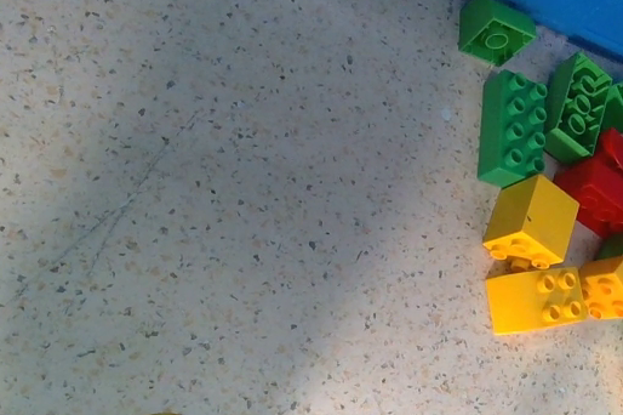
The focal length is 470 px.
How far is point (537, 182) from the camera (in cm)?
25.0
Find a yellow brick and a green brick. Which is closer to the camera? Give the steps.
Yellow brick: pixel (533, 216), depth: about 24.5 cm
Green brick: pixel (495, 30), depth: about 27.1 cm
Comparison: 24.5 < 27.1
Closer: yellow brick
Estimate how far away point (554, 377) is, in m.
0.275
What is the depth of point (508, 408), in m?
0.258
